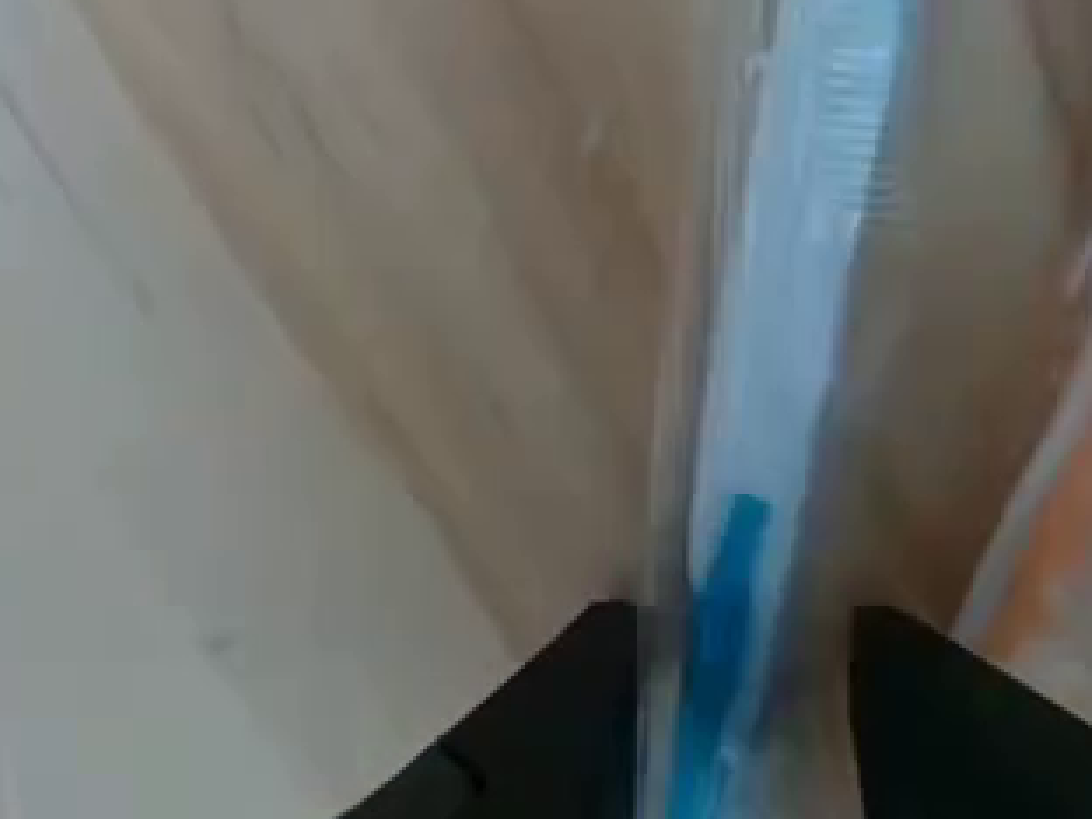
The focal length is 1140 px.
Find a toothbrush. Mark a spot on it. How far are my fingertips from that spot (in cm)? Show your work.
Where the fingertips would meet: pixel (746, 649), depth ≈ 10.9 cm
Toothbrush: pixel (834, 47), depth ≈ 9.2 cm
Forward = object depth - fingertip depth = 9.2 - 10.9 = -1.7 cm
Right of the fingertips ≈ 0.6 cm
Down from the fingertips ≈ -5.2 cm
Distance = √(forward² + right² + down²) = √((-1.7)² + 0.6² + (-5.2)²) = 5.5 cm
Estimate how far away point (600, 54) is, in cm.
9.1
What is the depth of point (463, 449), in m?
0.10
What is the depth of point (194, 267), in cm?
9.6
